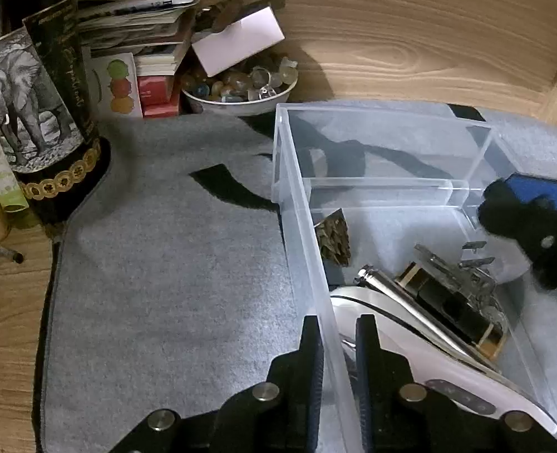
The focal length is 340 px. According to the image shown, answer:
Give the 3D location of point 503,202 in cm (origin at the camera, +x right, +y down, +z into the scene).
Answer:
(9.8, -1.2, 12.7)

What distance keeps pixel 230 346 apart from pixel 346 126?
0.470 feet

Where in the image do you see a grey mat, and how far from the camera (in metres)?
[164,287], 0.193 metres

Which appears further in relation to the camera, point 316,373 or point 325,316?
point 325,316

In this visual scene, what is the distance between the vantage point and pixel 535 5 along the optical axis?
0.912ft

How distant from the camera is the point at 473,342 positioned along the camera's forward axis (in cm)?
16.0

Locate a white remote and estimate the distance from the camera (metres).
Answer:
(454, 375), 0.130 metres

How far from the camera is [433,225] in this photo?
23.6cm

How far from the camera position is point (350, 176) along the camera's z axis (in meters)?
0.23

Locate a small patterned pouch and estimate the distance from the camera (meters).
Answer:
(334,236), 0.195 meters

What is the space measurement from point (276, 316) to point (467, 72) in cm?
39.4

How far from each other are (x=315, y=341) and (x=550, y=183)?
0.14 m

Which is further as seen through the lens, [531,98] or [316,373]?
[531,98]

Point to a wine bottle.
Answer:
[28, 63]

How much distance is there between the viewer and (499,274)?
17.5 centimetres

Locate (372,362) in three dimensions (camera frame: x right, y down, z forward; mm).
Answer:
(24, 37, 84)

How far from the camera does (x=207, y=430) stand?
7.0 cm

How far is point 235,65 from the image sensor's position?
272 mm

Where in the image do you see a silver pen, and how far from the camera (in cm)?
[415,305], 17.2 cm

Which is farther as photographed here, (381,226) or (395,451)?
(381,226)

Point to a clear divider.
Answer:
(380, 184)

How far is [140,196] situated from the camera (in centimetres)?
23.4

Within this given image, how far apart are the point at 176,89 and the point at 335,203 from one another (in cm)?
16.2
